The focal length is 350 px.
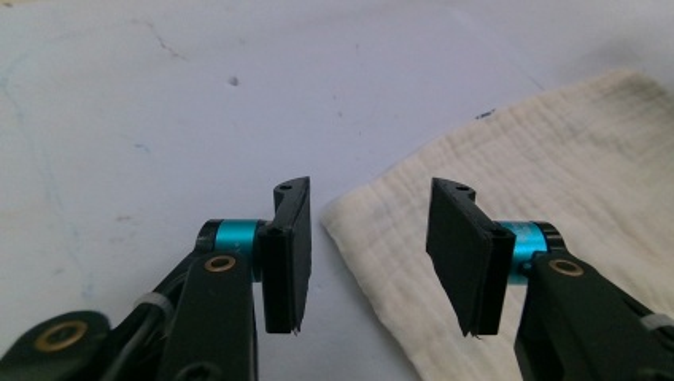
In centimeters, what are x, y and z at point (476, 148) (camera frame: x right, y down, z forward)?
(7.8, -2.4, 19.3)

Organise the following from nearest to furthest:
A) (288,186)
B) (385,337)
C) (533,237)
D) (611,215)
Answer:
(533,237), (288,186), (385,337), (611,215)

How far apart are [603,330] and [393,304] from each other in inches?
3.52

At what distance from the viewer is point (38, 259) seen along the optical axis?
0.12m

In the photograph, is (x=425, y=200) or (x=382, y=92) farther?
(x=382, y=92)

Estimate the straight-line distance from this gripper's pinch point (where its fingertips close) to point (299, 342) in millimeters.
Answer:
54

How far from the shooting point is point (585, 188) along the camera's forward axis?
0.639ft

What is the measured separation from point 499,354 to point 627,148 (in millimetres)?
176

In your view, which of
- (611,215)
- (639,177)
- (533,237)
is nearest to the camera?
(533,237)

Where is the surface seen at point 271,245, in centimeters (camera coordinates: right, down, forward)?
(-1.4, 1.2, 7.4)

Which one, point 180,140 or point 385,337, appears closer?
point 385,337

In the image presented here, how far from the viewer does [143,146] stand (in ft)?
0.50

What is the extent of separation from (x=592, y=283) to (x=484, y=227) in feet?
0.07

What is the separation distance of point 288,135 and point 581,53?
254mm

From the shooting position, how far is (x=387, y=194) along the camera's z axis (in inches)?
6.47

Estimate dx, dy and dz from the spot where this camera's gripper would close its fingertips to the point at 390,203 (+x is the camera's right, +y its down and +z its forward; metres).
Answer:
(0.015, -0.001, 0.048)

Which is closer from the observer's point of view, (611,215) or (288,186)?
(288,186)

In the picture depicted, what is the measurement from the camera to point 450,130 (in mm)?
196

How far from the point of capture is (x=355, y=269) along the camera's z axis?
142 mm

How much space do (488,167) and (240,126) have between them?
13.2 centimetres

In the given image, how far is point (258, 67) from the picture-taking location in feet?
0.63

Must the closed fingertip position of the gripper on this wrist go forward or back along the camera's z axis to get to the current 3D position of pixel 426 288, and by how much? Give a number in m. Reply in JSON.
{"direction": "forward", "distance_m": 0.031}

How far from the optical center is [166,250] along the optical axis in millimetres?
131

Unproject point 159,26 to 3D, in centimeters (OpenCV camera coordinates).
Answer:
(-10.0, -9.3, 19.2)

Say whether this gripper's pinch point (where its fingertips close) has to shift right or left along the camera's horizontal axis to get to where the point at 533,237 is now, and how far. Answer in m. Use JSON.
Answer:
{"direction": "right", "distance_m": 0.036}

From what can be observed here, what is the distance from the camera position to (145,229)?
0.13 m

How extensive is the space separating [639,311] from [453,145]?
0.452 feet
